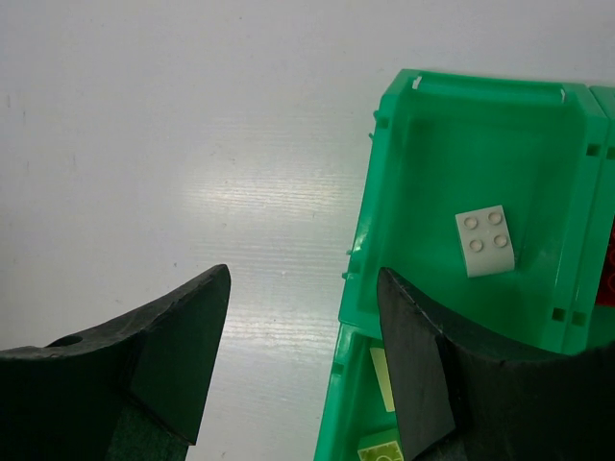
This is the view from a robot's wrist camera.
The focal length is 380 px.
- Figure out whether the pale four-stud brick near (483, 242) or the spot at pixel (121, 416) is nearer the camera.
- That's the spot at pixel (121, 416).
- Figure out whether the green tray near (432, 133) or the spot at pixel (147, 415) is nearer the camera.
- That's the spot at pixel (147, 415).
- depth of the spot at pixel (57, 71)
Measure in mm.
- Approximately 390 mm.
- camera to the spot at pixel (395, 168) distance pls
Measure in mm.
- That's 276 mm.
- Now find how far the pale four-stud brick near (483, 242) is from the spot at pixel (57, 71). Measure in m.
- The distance is about 0.442 m.
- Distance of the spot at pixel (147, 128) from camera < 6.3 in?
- no
